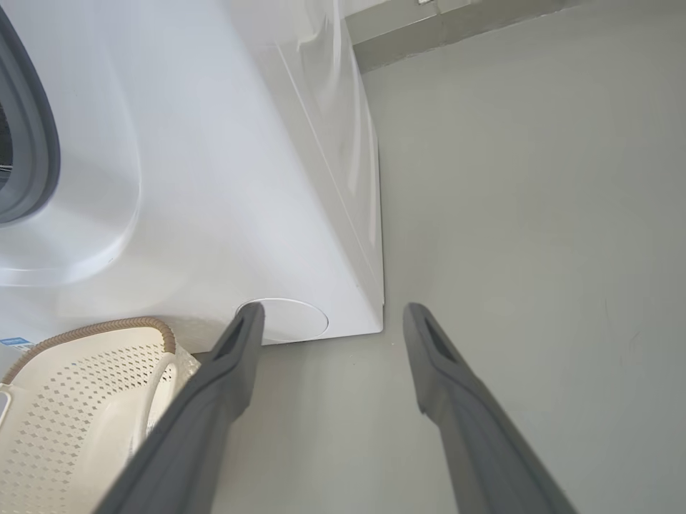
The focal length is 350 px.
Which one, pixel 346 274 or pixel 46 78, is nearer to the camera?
pixel 46 78

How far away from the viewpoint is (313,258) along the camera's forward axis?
0.31 m

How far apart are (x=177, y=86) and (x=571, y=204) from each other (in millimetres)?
471

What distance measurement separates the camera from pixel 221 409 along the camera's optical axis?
0.07 meters

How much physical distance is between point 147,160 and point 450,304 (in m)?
0.36

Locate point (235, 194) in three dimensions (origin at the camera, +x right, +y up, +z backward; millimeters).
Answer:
(-78, 45, -248)

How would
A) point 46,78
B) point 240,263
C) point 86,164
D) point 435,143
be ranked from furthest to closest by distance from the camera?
1. point 435,143
2. point 240,263
3. point 86,164
4. point 46,78

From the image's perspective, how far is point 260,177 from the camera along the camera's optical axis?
234mm

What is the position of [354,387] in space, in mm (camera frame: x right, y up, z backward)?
(13, -154, -414)

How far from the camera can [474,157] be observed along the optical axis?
560 mm

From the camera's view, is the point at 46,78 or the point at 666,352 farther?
the point at 666,352

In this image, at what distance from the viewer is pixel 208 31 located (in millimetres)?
162

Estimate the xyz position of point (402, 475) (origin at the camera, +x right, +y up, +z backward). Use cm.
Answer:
(5.9, -21.7, -34.8)

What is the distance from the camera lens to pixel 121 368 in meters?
0.48

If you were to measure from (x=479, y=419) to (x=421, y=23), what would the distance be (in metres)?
0.87

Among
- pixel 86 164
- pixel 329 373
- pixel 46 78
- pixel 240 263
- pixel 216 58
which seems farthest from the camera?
pixel 329 373

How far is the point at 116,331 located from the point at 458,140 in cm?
58.5

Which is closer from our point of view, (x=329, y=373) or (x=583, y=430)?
(x=583, y=430)

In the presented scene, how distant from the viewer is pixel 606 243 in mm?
416

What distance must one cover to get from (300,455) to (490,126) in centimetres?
56.3

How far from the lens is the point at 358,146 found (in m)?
0.44

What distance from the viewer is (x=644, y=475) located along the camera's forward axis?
29.3cm

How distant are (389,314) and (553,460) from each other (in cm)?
21.6
